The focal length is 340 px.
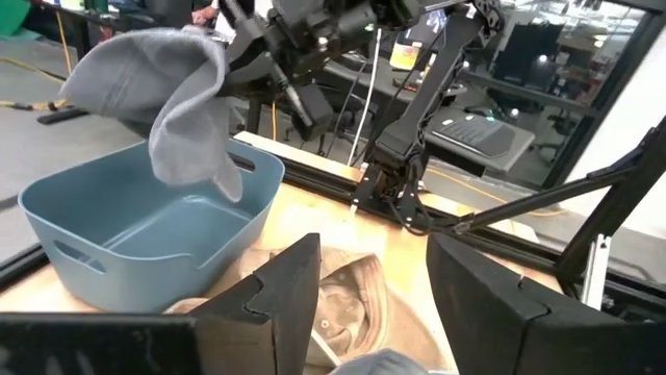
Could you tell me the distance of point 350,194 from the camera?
27.65 inches

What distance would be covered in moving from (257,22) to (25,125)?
2.920 metres

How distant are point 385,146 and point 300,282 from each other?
560 millimetres

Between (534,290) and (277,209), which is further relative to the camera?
(277,209)

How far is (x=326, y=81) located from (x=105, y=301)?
103.7 cm

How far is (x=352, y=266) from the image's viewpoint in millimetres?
466

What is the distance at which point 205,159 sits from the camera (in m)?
0.307

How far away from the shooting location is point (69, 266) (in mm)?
316

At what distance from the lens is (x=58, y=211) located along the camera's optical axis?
0.365 m

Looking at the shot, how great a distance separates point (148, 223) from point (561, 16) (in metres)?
3.686

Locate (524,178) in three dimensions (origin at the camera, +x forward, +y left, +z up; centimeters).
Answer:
(343.2, -193.5, 12.5)

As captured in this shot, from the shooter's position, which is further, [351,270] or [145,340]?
[351,270]

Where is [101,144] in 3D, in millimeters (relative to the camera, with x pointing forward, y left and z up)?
(2361, 1661, 330)

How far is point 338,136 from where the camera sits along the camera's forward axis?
124.27 inches

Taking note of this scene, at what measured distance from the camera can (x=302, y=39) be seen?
0.318 meters

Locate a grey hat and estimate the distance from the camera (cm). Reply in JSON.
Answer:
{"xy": [178, 95], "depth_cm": 28.8}

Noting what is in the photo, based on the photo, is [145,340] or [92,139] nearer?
[145,340]

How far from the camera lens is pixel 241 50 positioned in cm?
32.8
